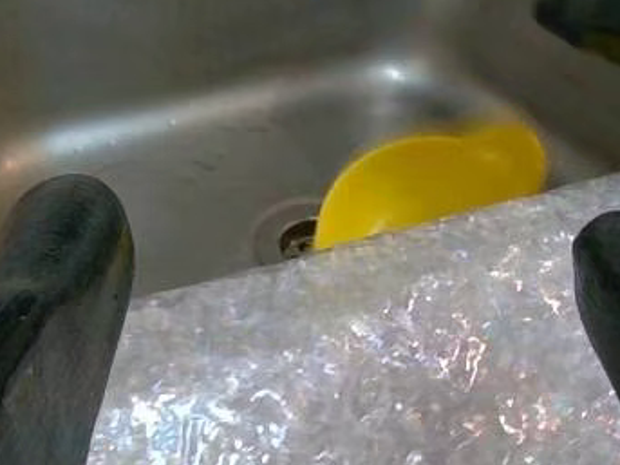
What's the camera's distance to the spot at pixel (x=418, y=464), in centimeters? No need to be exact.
12 centimeters

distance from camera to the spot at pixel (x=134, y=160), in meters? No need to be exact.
0.46 meters

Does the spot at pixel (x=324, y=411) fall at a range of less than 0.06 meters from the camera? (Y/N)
N

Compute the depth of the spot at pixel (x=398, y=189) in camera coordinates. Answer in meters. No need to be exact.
0.39 meters

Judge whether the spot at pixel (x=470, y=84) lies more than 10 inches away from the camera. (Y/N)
Y

